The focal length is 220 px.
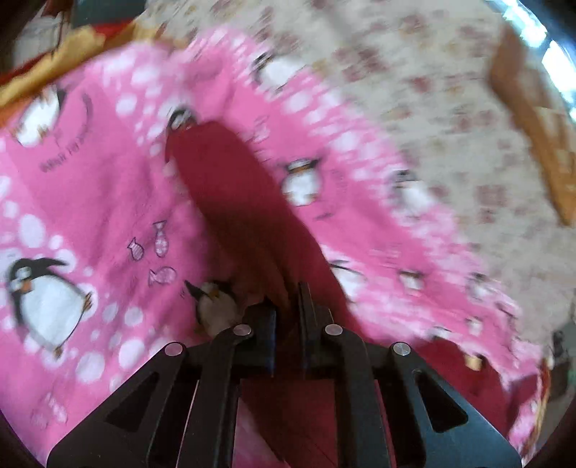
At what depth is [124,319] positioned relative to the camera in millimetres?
95

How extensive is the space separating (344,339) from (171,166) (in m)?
0.133

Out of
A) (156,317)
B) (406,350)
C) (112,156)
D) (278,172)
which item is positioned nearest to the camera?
(406,350)

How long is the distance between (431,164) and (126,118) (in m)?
0.295

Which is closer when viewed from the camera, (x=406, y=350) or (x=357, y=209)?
(x=406, y=350)

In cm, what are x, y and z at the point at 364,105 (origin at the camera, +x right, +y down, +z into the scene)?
(8.6, -14.3, 20.1)

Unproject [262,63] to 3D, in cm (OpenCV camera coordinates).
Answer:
(-2.2, -17.0, 17.0)

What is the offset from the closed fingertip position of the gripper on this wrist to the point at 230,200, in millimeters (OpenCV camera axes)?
(-34, -57, 4)

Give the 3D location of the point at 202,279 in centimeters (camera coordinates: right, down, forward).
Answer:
(-5.5, 2.9, 14.0)

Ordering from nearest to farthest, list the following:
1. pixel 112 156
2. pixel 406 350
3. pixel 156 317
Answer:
pixel 406 350, pixel 112 156, pixel 156 317

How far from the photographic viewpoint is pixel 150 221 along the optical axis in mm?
113

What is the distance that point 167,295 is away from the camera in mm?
122

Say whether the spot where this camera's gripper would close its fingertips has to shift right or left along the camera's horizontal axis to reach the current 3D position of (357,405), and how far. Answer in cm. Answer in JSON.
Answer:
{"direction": "right", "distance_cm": 2.0}

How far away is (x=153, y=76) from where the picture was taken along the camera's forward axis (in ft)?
0.317

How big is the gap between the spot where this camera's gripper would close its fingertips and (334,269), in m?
0.085

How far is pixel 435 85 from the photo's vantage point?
182mm

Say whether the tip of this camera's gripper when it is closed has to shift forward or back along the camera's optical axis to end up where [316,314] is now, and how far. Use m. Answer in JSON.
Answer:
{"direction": "back", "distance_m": 0.037}

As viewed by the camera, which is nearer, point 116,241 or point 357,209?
point 116,241

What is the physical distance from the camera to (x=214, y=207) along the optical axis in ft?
0.440

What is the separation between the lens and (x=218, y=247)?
0.143 m

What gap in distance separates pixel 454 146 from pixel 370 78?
0.438ft

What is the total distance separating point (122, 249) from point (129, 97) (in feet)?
0.295

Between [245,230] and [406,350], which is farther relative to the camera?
[245,230]

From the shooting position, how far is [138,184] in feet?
0.343

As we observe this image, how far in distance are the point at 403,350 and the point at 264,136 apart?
0.189 metres

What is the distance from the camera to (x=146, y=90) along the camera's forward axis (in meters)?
0.096

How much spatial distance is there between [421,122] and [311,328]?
26.1cm
